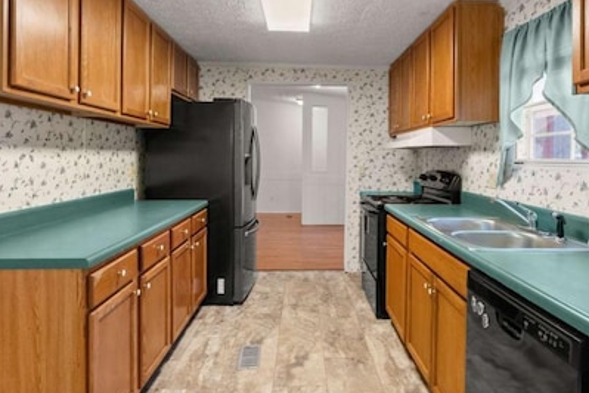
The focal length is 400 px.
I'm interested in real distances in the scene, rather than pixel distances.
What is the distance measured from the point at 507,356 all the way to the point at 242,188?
254cm

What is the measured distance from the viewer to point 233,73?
4308mm

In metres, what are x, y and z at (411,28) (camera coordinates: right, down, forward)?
(0.90, -1.29, 2.98)

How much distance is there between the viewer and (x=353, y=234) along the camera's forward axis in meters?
4.54

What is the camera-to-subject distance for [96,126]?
9.28 feet

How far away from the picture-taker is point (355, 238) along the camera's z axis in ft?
14.9

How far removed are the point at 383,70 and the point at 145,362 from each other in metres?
3.57

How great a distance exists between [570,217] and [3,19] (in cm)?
249

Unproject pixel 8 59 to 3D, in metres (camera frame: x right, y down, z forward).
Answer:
(-1.06, -0.51, 1.54)

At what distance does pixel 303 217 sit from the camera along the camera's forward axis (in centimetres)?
761

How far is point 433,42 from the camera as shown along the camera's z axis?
284 centimetres

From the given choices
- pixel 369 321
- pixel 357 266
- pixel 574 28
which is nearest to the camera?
pixel 574 28

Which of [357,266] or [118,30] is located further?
[357,266]

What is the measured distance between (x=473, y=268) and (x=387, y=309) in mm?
1668

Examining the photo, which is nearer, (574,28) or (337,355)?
(574,28)

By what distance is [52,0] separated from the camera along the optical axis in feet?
5.81

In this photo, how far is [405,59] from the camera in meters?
3.62

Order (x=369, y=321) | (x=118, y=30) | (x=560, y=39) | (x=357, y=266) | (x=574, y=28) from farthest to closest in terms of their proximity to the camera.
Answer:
(x=357, y=266)
(x=369, y=321)
(x=118, y=30)
(x=560, y=39)
(x=574, y=28)

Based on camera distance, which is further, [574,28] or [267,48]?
[267,48]

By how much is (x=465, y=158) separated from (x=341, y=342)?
167 cm

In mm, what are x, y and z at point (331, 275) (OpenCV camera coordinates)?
(413, 842, 4412)

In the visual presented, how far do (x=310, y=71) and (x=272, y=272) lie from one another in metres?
2.24

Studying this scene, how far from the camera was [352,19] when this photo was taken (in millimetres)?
2800
